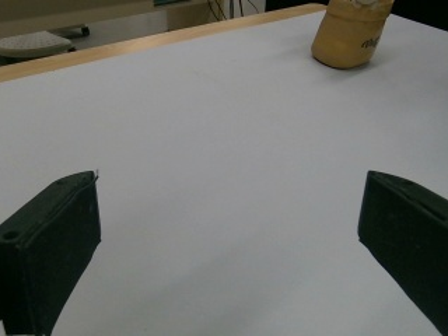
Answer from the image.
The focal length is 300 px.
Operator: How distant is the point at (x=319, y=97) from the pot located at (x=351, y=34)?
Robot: 96mm
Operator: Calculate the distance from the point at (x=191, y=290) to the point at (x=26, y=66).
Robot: 412mm
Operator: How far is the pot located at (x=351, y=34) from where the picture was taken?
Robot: 382mm
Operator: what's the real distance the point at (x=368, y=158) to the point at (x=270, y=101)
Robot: 118mm
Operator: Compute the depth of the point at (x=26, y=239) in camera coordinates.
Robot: 58mm
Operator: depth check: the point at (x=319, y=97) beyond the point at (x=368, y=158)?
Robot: yes
